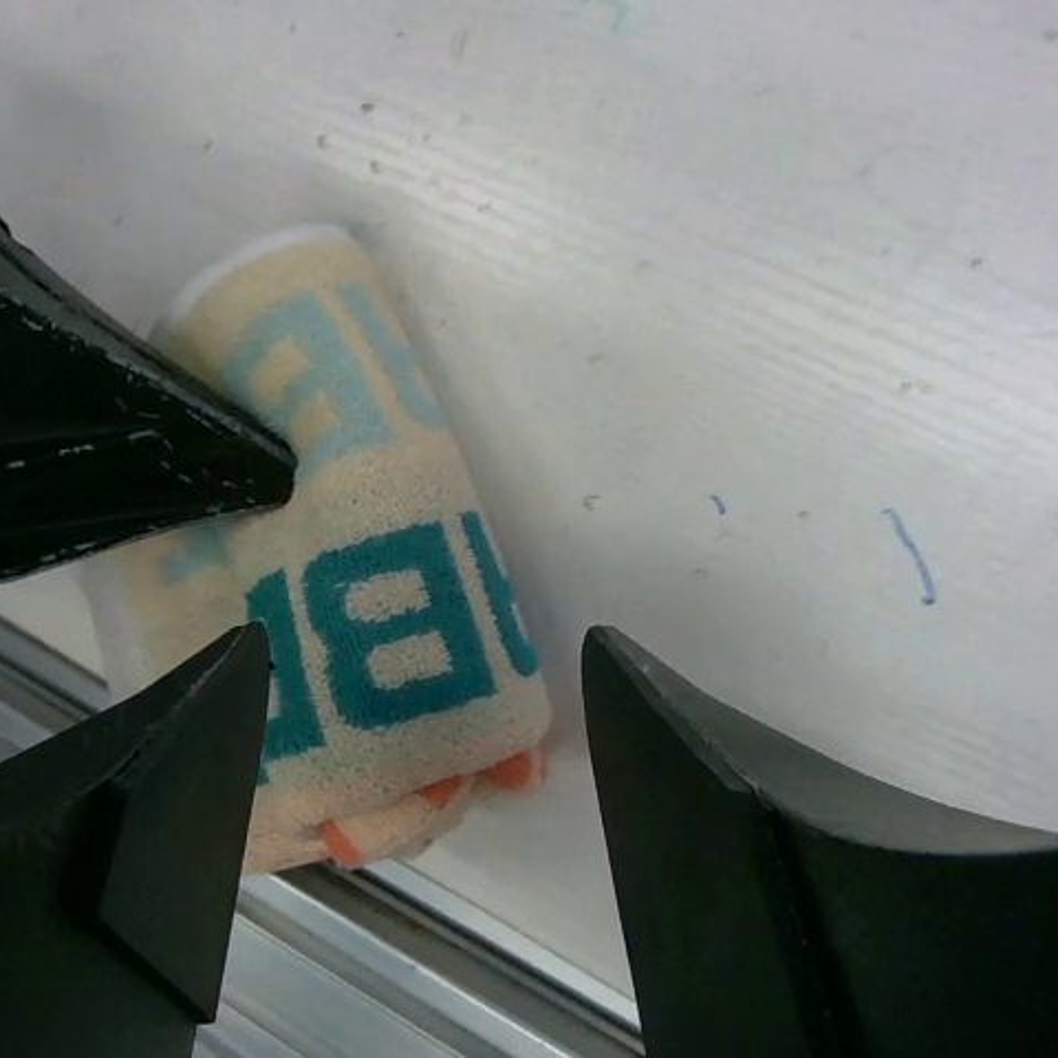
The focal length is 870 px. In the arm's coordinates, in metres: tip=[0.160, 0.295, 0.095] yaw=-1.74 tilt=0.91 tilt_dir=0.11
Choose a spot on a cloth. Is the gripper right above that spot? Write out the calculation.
Cloth: at (406, 715)
Where the gripper would land: (500, 619)
Offset right in the picture ≈ -0.018 m
Offset up in the picture ≈ -0.020 m
Picture right, in the arm's axes = (cos(yaw), sin(yaw)) = (cos(-1.74), sin(-1.74)) = (-0.168, -0.986)
Picture up, in the arm's axes = (-sin(yaw), cos(yaw)) = (0.986, -0.168)
Move = offset right × picture right + offset up × picture up = -0.018 × (-0.168, -0.986) + (-0.020) × (0.986, -0.168) = (-0.017, 0.021) m
Target = tip + move = (0.160, 0.295) + (-0.017, 0.021) = (0.143, 0.316) m
Distance to move = √((-0.017)² + 0.021²) = 0.027 m
Lined up (within 0.02 m)? 0.027 ≥ 0.02, so no
